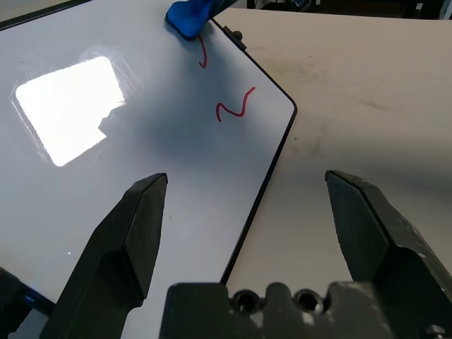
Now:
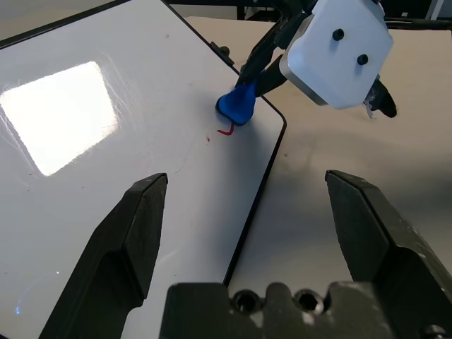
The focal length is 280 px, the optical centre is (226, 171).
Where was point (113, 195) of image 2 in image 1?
[124, 184]
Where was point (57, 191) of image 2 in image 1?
[70, 180]
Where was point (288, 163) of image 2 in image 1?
[297, 147]
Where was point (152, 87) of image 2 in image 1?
[160, 75]
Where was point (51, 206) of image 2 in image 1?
[65, 195]
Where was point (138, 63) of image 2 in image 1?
[146, 50]
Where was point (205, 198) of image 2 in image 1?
[214, 186]
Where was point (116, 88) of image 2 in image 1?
[125, 77]
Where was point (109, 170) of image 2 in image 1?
[120, 159]
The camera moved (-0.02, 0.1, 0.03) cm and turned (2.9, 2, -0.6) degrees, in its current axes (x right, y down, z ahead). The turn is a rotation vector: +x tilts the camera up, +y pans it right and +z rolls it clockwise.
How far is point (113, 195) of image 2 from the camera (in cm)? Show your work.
Match in image 1: (124, 184)
Lens distortion: small
Without the rotation = (124, 184) rotated by (-2.9, -2, 0.6) degrees = (112, 197)
Disparity in y = 197 - 195 = 2 px, too small to triangulate
Estimated depth ≈ 16.5 cm
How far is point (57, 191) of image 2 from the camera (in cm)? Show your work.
Match in image 1: (70, 180)
Lens distortion: small
Without the rotation = (70, 180) rotated by (-2.9, -2, 0.6) degrees = (56, 193)
Disparity in y = 193 - 191 = 2 px, too small to triangulate
Estimated depth ≈ 14.7 cm
